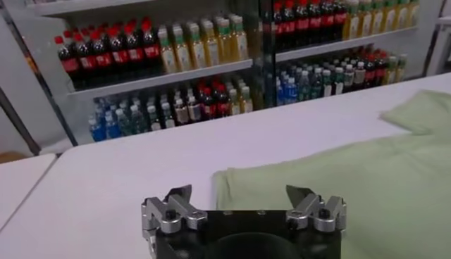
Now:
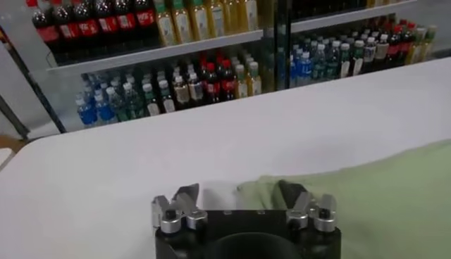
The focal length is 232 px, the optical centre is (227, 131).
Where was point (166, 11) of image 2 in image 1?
[169, 45]
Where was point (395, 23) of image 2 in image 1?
[371, 52]
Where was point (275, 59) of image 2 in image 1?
[265, 84]
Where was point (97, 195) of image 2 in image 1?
[120, 181]
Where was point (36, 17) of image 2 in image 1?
[61, 52]
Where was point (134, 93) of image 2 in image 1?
[139, 114]
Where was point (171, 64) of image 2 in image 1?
[173, 88]
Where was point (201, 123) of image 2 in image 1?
[193, 135]
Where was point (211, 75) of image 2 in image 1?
[207, 98]
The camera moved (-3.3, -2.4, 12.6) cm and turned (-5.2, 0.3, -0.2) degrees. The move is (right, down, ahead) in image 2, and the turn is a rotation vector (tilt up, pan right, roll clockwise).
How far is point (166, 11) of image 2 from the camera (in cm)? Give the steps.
Match in image 1: (169, 45)
Lens distortion: small
Without the rotation = (169, 45) rotated by (5.2, -0.3, 0.2) degrees = (166, 20)
Parallax in y = 20 - 11 = 9 px, too small to triangulate
Estimated depth ≈ 90.3 cm
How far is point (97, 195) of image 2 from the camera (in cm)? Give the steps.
Match in image 1: (120, 181)
Lens distortion: small
Without the rotation = (120, 181) rotated by (5.2, -0.3, 0.2) degrees = (120, 159)
Parallax in y = 159 - 195 = -36 px
Pixels from centre = 159 - 131 = 28 px
Depth = (focal length · move down - pixels from centre · move ahead) / parallax = (232 · (-2.4) - 28 · 12.6) / (-36) = (-556.8 - 352.8) / (-36) = -909.6 / (-36) = 25.3 cm
